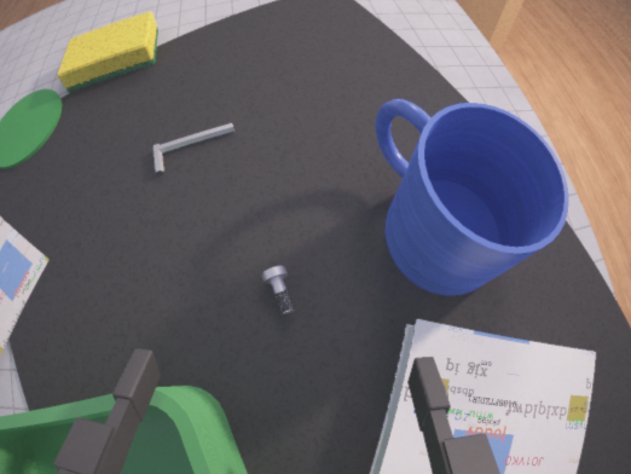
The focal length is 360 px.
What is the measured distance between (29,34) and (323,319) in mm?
559

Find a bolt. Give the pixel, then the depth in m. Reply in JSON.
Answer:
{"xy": [278, 285], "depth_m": 0.213}

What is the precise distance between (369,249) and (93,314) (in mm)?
195

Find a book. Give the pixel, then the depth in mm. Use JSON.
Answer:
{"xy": [495, 402], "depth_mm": 177}

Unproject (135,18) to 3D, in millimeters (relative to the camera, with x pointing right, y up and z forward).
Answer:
(-184, 226, 293)

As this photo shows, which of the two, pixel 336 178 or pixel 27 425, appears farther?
pixel 336 178

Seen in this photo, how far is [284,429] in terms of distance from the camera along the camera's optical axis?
0.19m

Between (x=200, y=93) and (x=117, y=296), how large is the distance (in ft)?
0.59

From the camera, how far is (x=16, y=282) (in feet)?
0.71

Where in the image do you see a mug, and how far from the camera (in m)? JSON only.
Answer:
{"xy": [476, 189], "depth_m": 0.242}

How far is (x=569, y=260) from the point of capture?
0.23 metres

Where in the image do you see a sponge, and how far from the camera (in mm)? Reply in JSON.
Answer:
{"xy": [109, 51], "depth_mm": 274}

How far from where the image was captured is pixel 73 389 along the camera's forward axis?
193 millimetres

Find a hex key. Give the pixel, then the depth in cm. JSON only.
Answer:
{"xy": [185, 143], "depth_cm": 25.9}

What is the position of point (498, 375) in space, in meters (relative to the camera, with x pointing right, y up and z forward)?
(0.107, -0.081, 0.183)

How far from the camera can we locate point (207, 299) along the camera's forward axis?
22.0 cm

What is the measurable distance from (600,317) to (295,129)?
283 mm

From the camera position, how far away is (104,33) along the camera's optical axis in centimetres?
28.7

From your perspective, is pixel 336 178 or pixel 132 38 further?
pixel 132 38

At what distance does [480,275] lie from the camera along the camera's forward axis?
0.584ft

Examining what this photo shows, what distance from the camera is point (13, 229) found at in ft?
0.77

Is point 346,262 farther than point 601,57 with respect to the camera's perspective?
No

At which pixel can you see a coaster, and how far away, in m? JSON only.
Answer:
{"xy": [24, 128], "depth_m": 0.271}
